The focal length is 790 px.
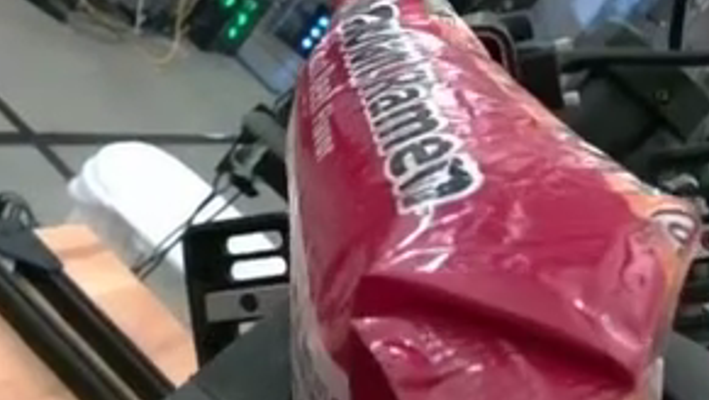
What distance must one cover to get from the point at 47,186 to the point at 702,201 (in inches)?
97.94

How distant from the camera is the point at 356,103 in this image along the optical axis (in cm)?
9.8

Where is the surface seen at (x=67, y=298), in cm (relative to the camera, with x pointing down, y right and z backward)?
(8.2, -24.0, -66.6)

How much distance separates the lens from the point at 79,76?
3340mm

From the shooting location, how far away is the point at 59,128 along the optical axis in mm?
2835

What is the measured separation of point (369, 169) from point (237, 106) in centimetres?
440.3

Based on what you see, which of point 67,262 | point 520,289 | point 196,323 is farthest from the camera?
point 67,262

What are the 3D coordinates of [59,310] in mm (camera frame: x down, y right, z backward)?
(92, -244, -662)

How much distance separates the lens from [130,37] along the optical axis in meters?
4.147

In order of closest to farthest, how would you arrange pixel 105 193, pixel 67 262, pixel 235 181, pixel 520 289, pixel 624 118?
pixel 520 289 → pixel 624 118 → pixel 67 262 → pixel 235 181 → pixel 105 193

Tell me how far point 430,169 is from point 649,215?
2.2cm

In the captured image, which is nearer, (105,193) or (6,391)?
(6,391)

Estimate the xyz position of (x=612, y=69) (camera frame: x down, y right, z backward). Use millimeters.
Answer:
(-51, 100, -303)

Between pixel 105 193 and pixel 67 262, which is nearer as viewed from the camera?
pixel 67 262

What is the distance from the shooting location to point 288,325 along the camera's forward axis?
0.300 ft

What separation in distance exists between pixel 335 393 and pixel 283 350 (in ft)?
0.056

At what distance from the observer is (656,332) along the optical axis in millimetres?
66

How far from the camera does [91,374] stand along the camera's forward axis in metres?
0.614

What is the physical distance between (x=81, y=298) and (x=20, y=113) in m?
2.304

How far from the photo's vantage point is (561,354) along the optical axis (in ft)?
0.208

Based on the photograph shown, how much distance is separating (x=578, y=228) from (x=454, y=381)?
19 mm

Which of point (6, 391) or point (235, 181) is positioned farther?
point (235, 181)

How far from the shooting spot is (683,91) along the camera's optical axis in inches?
11.87
